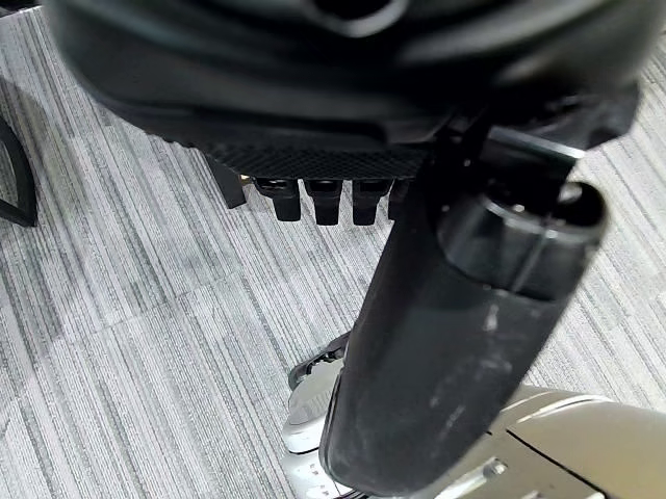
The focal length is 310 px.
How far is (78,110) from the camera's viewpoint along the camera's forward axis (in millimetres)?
646

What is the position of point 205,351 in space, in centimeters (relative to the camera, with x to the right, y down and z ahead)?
(-26.4, 16.3, 57.6)

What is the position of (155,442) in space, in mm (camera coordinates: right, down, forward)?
(-329, 304, 531)

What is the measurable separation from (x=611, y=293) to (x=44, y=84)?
1.326 metres

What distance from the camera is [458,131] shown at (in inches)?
2.19

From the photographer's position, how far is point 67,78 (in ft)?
2.163

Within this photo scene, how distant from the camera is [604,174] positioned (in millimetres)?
808

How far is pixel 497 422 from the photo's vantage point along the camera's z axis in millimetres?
155

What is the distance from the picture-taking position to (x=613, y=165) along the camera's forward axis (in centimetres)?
82.0

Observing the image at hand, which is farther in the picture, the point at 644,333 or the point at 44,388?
the point at 644,333

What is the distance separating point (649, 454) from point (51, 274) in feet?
2.606

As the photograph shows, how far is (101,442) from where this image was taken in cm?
51.9

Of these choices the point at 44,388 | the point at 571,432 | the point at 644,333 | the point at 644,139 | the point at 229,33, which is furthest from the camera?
the point at 644,139

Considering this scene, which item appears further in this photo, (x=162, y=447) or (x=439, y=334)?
(x=162, y=447)

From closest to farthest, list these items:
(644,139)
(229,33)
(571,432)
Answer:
(229,33)
(571,432)
(644,139)

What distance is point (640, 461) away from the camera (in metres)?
0.105

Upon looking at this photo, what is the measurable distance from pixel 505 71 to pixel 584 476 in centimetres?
13.4

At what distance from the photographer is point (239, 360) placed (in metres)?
0.580

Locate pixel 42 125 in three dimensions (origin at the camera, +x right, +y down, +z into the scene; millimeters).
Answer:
(-625, -280, 627)

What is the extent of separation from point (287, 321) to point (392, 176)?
55.9cm

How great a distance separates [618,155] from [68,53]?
111.7 centimetres

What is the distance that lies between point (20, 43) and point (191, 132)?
1023mm

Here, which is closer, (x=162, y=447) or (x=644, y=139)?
(x=162, y=447)
